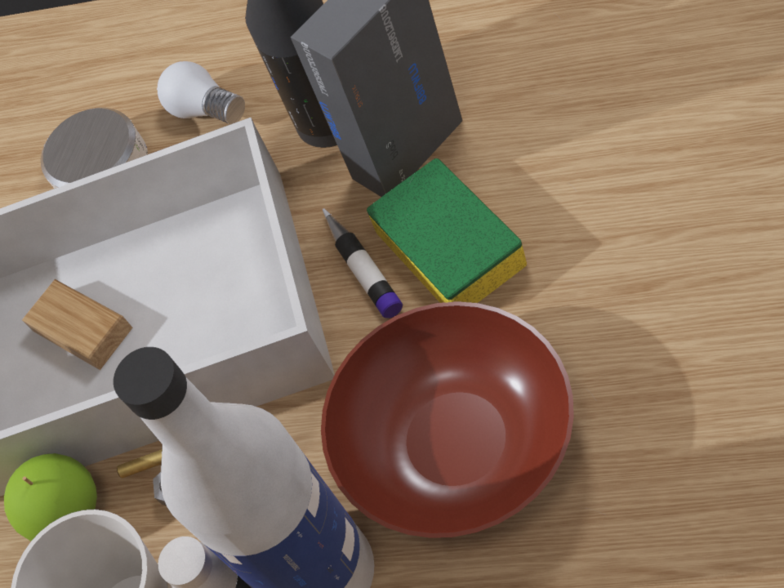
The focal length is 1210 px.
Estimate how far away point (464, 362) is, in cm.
85.8
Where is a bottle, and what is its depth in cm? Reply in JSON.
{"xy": [195, 567], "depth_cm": 73.0}
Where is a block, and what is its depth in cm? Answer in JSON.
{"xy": [77, 323], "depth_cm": 93.3}
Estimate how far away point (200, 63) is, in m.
1.078
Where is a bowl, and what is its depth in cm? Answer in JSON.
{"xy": [447, 420], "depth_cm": 84.6}
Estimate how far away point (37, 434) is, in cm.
84.4
